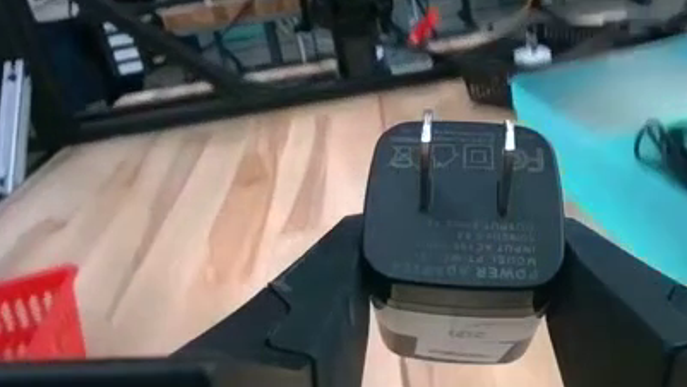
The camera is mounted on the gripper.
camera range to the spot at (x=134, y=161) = 60 cm
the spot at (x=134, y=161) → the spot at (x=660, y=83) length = 50 cm
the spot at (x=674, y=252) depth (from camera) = 26 cm
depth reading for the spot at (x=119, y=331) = 35 cm
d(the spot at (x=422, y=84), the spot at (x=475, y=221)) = 57 cm
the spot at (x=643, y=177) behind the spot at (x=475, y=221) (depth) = 18 cm
